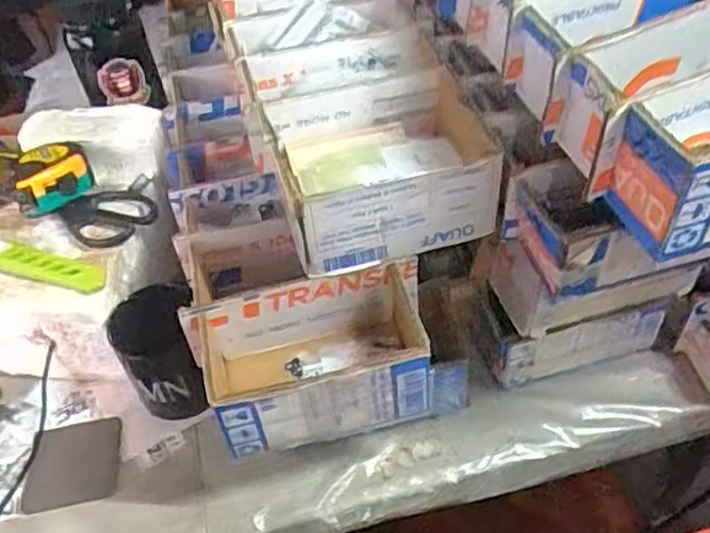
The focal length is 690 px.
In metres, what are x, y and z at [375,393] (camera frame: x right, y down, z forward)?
(0.014, 0.089, 0.479)

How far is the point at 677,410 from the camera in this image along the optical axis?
59.3 cm

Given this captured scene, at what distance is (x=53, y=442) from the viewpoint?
60.9 cm

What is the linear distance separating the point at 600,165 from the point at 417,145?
0.596ft

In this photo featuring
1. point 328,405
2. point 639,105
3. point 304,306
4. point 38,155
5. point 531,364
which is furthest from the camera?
point 38,155

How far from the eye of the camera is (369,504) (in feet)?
1.843

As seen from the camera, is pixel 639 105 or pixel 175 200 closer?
pixel 639 105

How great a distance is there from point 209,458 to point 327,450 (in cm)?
10.2

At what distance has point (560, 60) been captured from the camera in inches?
16.32

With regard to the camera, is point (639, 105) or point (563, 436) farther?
point (563, 436)

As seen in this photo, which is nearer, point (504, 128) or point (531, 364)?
point (504, 128)

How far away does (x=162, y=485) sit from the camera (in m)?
0.578

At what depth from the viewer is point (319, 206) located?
0.466 meters

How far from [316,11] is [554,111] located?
0.938ft

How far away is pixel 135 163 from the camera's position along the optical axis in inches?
27.00

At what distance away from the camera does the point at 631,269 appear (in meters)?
0.479

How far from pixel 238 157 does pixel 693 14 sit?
0.401m

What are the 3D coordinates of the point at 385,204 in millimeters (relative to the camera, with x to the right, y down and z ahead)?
(21, -44, 482)

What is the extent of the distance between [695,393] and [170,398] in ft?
1.522

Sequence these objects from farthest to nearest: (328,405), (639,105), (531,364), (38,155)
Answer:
(38,155) → (531,364) → (328,405) → (639,105)

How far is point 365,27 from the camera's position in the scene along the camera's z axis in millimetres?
643

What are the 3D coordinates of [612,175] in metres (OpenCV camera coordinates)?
(0.154, -0.055, 0.409)

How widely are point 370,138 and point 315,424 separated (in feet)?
0.796
